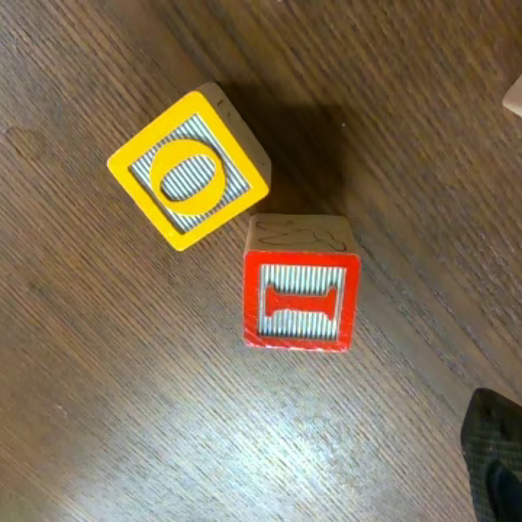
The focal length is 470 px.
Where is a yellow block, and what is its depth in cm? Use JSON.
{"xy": [212, 138], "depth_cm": 11.3}
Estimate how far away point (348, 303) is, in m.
0.12
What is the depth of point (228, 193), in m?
0.12
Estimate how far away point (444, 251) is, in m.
0.14
